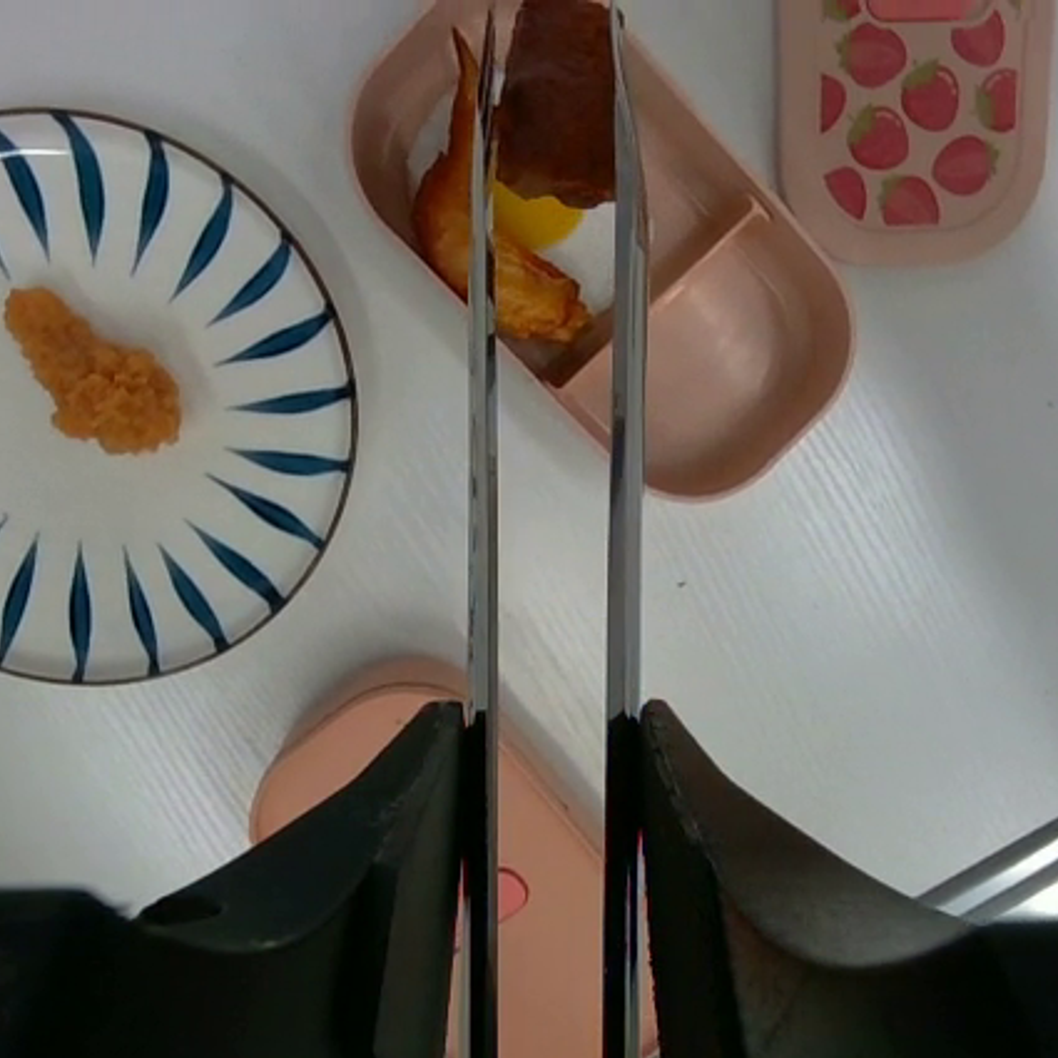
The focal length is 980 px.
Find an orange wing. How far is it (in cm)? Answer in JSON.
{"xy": [536, 299], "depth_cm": 33.5}
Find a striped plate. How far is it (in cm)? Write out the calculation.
Position in the image: (56, 558)
Endpoints: (63, 113), (63, 680)
Size in the image = 680 - 113 = 567 px
True size ≈ 20.4 cm
Distance = focal length × true size / size in the image = 980 × 20.4 / 567 = 35.3 cm
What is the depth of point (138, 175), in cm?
33.9
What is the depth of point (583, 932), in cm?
37.7
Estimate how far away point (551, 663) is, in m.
0.401
